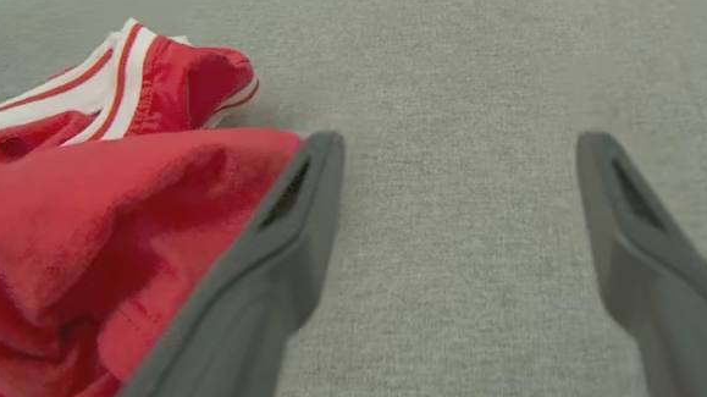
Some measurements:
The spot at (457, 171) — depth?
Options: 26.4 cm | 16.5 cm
26.4 cm
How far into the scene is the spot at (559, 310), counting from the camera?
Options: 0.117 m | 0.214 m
0.214 m
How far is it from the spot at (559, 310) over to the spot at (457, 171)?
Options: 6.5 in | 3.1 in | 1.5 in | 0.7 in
3.1 in
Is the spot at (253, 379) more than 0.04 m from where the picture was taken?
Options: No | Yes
Yes
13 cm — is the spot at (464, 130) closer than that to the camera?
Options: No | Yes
No
